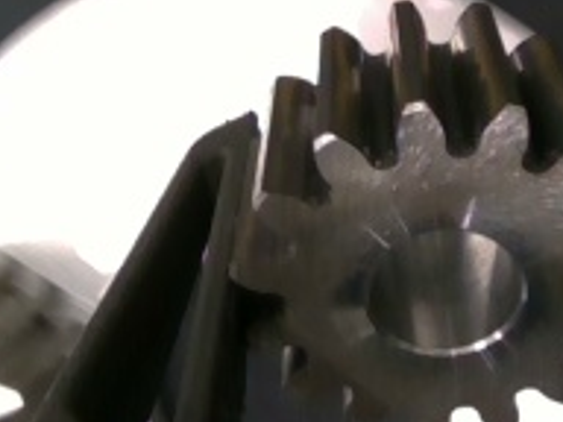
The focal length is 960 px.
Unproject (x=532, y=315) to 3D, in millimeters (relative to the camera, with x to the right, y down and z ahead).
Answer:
(25, 10, 94)

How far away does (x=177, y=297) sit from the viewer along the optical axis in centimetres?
9.7

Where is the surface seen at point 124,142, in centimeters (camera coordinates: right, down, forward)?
(-2.5, -1.1, 15.7)

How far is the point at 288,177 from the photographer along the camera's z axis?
3.64 inches

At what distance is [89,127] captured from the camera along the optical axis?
158 mm

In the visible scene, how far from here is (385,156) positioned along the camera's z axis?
0.300 feet

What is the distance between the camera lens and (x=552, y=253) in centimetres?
9.1

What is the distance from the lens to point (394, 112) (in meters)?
0.092

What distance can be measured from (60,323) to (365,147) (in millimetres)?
88

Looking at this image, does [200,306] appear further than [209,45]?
No

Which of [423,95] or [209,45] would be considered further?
[209,45]

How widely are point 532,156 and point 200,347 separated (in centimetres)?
3.6

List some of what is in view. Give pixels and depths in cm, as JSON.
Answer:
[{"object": "smaller gear", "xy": [447, 276], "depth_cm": 9.9}, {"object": "round silver plate", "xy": [77, 95], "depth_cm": 15.7}]

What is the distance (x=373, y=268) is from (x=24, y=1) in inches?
3.68

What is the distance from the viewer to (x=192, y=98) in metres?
0.153

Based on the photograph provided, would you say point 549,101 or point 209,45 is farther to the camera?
point 209,45

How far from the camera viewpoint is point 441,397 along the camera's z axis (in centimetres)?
9.9
